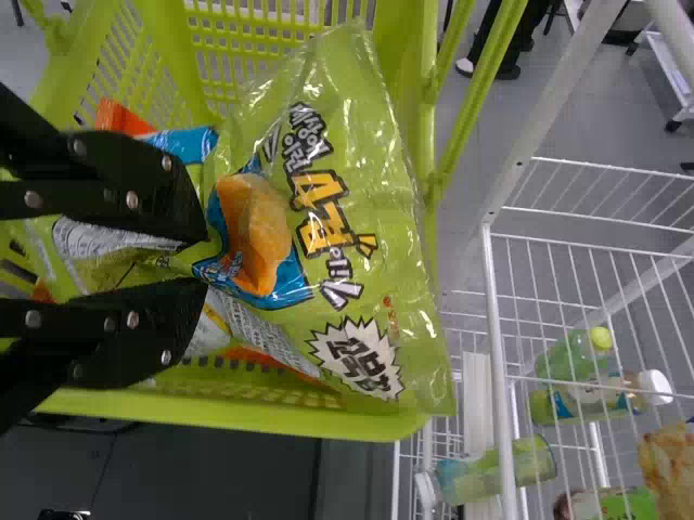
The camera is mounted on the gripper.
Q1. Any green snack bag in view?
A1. yes

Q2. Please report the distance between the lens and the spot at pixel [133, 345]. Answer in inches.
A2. approximately 4.9 inches

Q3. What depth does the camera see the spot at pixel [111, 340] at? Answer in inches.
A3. approximately 4.6 inches

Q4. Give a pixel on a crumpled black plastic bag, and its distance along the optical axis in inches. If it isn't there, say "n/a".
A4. n/a

